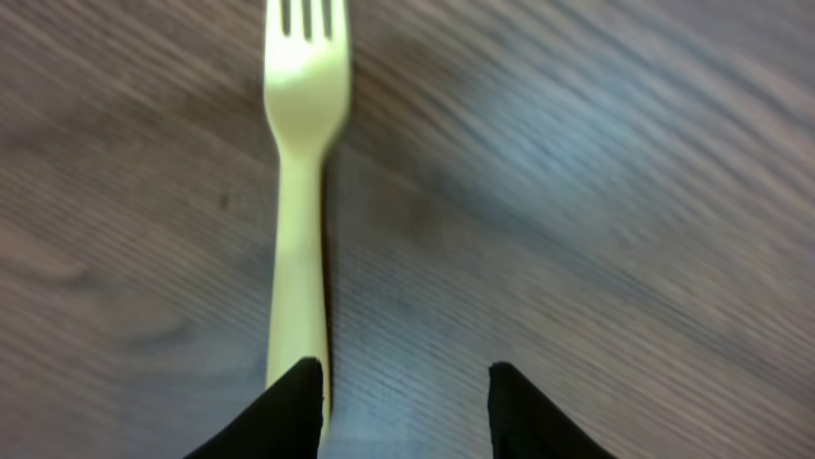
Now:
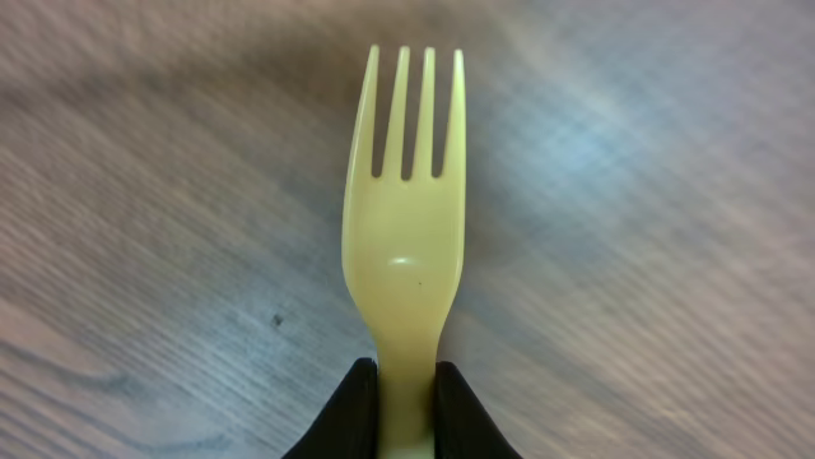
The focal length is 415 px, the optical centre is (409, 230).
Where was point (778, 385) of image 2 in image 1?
[709, 217]
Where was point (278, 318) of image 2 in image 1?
[225, 197]
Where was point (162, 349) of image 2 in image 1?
[124, 239]
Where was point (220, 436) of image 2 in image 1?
[186, 321]
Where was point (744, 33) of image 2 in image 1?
out of view
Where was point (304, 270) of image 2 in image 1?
[245, 145]
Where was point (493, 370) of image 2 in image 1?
[433, 228]
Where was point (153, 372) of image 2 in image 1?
[118, 263]
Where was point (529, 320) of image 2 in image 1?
[461, 173]
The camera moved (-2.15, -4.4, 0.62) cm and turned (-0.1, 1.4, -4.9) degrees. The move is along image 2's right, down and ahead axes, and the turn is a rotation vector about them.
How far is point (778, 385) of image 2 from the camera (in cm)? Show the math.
Same point in image 1: (709, 217)
Lens distortion: small
Without the rotation = (709, 217) rotated by (0.1, -1.4, 4.9) degrees = (694, 241)
Shift in y = 241 - 385 = -144 px
Pixels from centre = 241 - 230 = 11 px
Depth = (focal length * move down - pixels from centre * move ahead) / shift = (415 * (-4.4) - 11 * 0.62) / (-144) = (-1826 - 6.82) / (-144) = -1832.82 / (-144) = 12.7 cm
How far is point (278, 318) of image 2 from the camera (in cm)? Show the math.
Same point in image 1: (225, 197)
Lens distortion: small
Without the rotation = (225, 197) rotated by (0.1, -1.4, 4.9) degrees = (216, 180)
Shift in y = 180 - 318 = -138 px
Pixels from centre = 180 - 230 = -50 px
Depth = (focal length * move down - pixels from centre * move ahead) / shift = (415 * (-4.4) - (-50) * 0.62) / (-138) = (-1826 - (-31)) / (-138) = -1795 / (-138) = 13.0 cm
